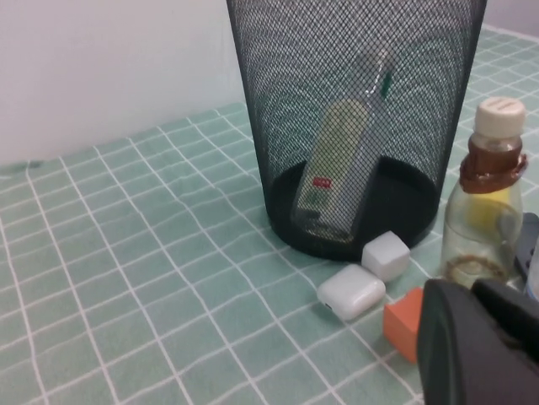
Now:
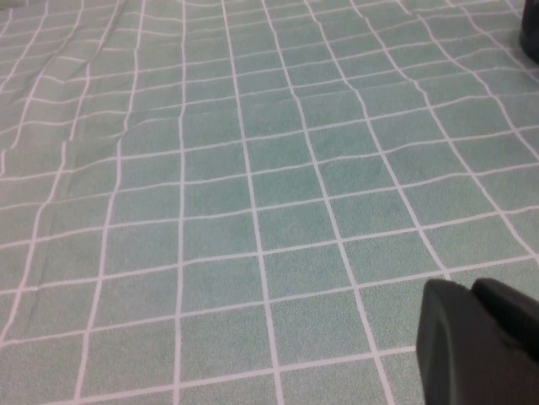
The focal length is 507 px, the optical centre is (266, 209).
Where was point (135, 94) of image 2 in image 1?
out of view
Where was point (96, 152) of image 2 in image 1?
out of view
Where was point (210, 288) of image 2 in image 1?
out of view
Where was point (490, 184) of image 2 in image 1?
[266, 388]
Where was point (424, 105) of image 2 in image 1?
[203, 311]
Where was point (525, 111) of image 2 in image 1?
[281, 299]
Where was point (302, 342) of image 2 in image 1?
out of view
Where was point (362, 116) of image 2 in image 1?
[153, 337]
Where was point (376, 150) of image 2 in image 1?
[171, 372]
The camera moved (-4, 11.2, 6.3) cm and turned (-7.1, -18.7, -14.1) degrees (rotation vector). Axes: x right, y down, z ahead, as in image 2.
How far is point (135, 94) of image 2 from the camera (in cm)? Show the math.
In image 1: out of view, so can't triangulate
Depth by eye ≈ 45.0 cm
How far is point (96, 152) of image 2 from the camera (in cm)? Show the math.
In image 1: out of view, so can't triangulate
Depth by eye ≈ 38.9 cm
